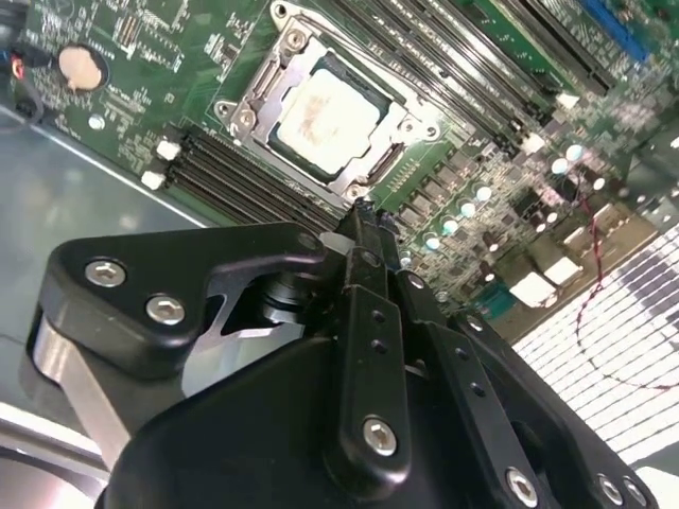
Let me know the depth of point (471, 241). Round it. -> 26 centimetres
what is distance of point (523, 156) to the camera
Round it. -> 21 centimetres
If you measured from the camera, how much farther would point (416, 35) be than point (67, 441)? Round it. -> 7 centimetres
